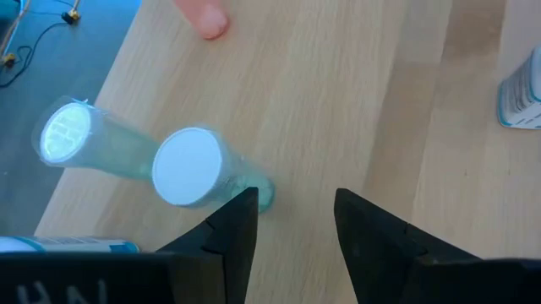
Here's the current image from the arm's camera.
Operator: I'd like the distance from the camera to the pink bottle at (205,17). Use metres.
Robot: Roughly 0.167 meters.
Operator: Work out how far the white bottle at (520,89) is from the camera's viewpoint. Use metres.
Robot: Roughly 0.216 meters.
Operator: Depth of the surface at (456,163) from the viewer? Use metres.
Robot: Roughly 0.250 meters.
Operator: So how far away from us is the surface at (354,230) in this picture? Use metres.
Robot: Roughly 0.085 meters.
